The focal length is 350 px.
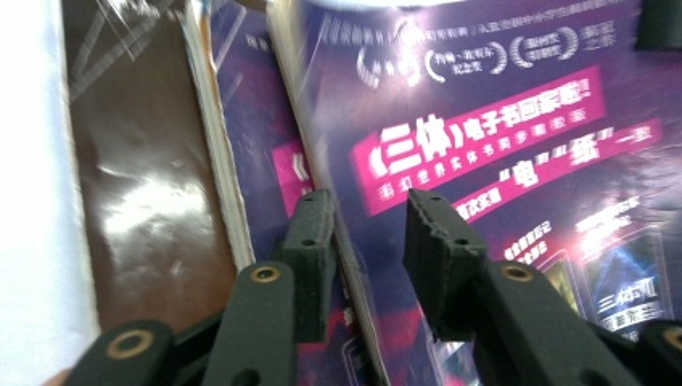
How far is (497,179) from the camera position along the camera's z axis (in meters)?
0.131

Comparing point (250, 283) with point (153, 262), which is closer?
point (250, 283)

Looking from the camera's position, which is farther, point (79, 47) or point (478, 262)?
point (79, 47)

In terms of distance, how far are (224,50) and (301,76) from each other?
0.031 metres

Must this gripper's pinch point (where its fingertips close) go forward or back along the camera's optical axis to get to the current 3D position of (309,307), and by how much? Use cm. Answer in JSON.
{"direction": "back", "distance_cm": 3.8}

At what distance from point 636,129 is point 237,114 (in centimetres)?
17.7

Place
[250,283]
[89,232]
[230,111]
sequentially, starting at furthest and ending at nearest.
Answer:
[230,111] > [89,232] > [250,283]

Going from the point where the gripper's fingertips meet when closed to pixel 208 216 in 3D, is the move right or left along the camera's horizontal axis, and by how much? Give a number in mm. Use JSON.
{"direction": "left", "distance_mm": 51}

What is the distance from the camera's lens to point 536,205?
0.146 metres

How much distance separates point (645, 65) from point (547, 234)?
0.299 ft

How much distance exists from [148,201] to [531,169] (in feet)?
0.474

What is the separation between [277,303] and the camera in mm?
60

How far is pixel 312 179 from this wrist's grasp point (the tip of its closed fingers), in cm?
2.3

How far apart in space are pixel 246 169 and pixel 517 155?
0.107 metres

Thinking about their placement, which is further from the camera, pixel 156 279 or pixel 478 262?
pixel 156 279

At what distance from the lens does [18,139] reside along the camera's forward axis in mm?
95

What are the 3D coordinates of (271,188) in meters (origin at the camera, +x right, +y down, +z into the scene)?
(-0.022, -0.002, 0.113)

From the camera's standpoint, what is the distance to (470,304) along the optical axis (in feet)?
0.241

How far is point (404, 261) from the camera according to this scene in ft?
0.331

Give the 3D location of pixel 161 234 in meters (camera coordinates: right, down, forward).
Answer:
(-0.052, 0.012, 0.102)

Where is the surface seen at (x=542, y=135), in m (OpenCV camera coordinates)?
(0.087, -0.025, 0.148)

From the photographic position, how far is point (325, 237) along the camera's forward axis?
0.078 metres

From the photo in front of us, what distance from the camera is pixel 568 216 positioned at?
15.2 centimetres

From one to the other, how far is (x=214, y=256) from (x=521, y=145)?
0.415 ft

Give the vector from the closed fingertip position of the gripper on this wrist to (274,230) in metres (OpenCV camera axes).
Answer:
(-0.030, 0.004, -0.004)

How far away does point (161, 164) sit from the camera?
108 mm

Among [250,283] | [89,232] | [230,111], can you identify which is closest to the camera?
[250,283]
